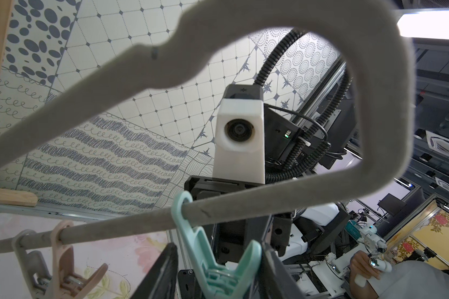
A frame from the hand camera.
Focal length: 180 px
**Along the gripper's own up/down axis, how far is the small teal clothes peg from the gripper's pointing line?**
1.3 centimetres down.

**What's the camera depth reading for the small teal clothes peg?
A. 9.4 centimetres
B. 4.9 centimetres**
A

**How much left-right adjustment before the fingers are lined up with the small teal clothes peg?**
0.4 centimetres to the right.

